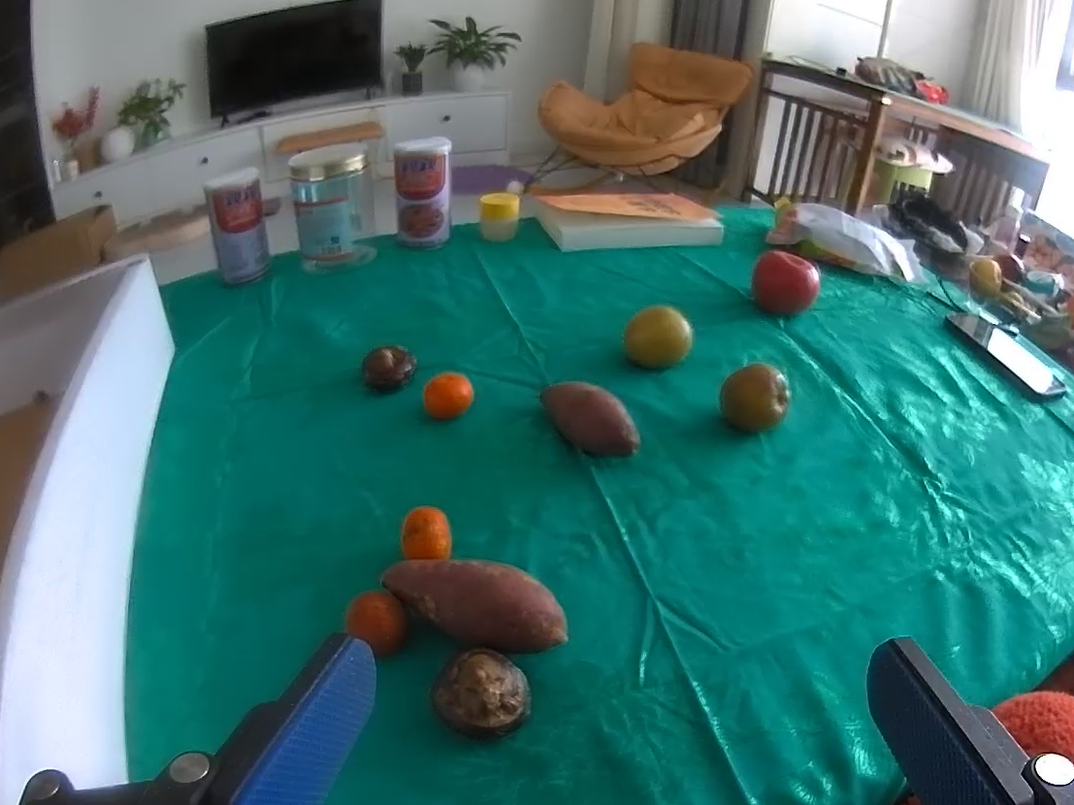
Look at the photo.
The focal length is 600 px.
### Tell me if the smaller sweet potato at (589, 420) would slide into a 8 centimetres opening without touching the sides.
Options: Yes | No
Yes

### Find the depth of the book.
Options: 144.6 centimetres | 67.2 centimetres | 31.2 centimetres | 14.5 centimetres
67.2 centimetres

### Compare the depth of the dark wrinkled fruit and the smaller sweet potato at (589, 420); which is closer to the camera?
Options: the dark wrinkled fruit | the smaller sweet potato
the dark wrinkled fruit

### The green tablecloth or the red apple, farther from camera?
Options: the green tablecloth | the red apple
the red apple

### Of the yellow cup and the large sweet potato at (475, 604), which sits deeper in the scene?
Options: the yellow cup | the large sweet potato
the yellow cup

